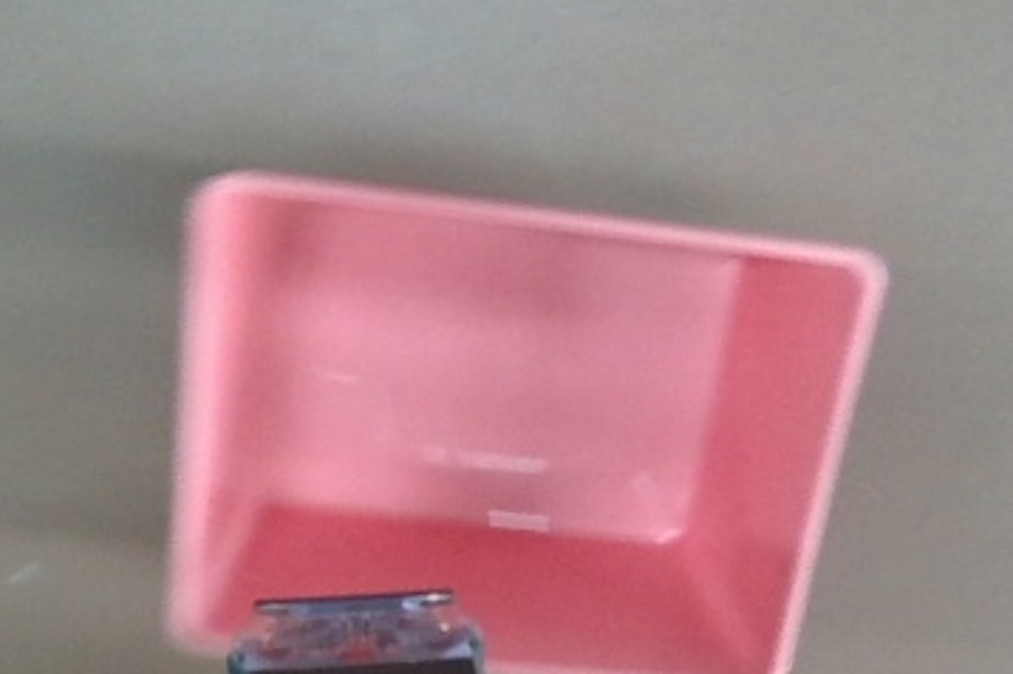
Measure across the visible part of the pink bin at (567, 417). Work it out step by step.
Physical size ≈ 14.4 cm
Opposite edges: (182, 407), (835, 472)
Size in the image = √((835 − 182)² + (472 − 407)²) = 656 px
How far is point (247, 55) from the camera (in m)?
0.276
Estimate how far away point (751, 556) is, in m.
0.277
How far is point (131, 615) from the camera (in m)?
0.321
